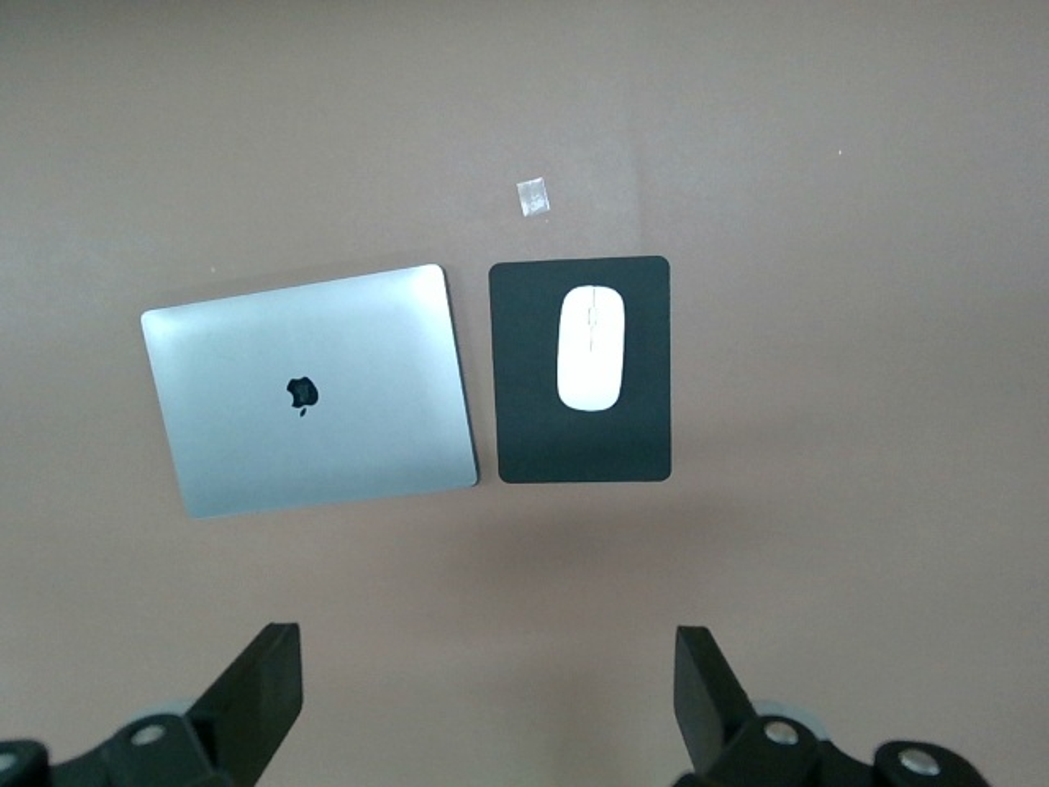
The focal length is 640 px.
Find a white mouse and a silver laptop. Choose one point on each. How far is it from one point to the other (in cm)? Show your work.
White mouse: pixel (592, 310), depth ≈ 57.5 cm
Silver laptop: pixel (307, 394), depth ≈ 60.9 cm
Gap in the image plane ≈ 28.1 cm
Depth gap = 60.9 − 57.5 = 3.4 cm
Distance = √(gap in the image plane² + depth gap²) = √(28.1² + 3.4²) = 28.3 cm
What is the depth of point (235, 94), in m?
0.58
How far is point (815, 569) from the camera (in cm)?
59.6
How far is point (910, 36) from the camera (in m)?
0.52
